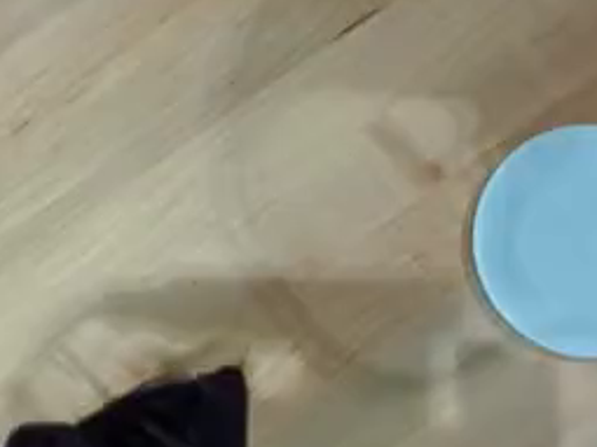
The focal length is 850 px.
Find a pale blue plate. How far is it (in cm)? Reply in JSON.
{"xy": [588, 225], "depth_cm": 42.0}
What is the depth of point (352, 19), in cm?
43.1
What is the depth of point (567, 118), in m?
0.428
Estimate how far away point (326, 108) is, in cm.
42.8
